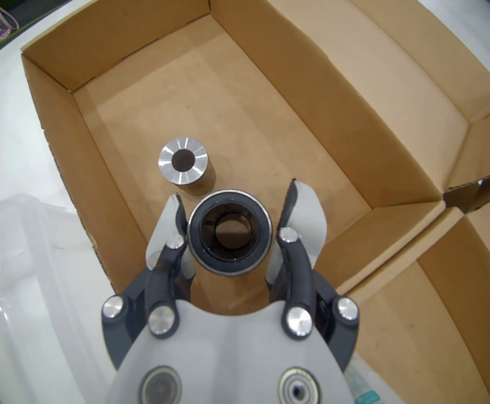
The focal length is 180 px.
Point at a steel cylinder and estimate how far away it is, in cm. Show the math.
Position in the image: (183, 162)
Edges: (165, 178), (208, 157)
Size in the image = √((208 − 165)² + (178 − 157)²) = 48 px
True size ≈ 3.5 cm
Depth = focal length × true size ÷ size in the image = 180 × 3.5 ÷ 48 = 13.1 cm
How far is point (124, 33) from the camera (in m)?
0.19
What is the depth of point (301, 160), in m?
0.18
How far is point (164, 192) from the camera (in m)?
0.18
